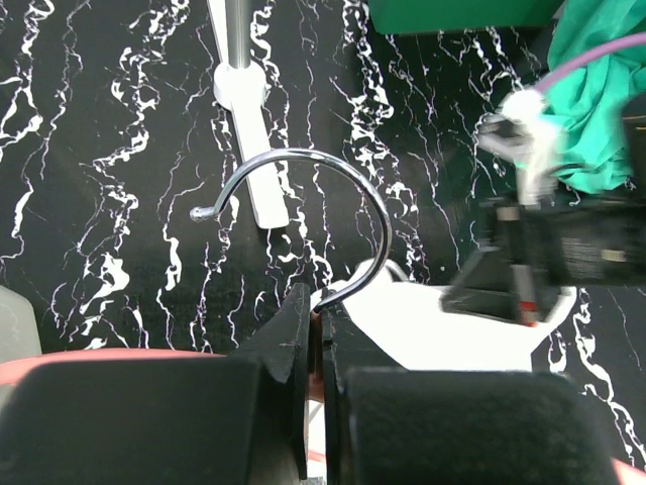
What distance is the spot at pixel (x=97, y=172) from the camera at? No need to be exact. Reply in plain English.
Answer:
From the look of it, the spot at pixel (x=97, y=172) is 394 mm from the camera.
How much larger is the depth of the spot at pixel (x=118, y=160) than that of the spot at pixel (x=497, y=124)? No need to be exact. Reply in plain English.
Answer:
How much farther the spot at pixel (x=118, y=160) is than the spot at pixel (x=497, y=124) from the camera: 124 mm.
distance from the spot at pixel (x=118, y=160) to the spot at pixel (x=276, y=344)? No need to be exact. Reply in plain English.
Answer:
Straight-line distance, the spot at pixel (x=118, y=160) to the spot at pixel (x=276, y=344): 393 mm.
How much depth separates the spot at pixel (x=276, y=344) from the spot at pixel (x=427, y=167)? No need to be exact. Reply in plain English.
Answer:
The depth gap between the spot at pixel (x=276, y=344) and the farther spot at pixel (x=427, y=167) is 378 mm.
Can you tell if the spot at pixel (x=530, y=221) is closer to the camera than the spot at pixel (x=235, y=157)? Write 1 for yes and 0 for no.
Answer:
1
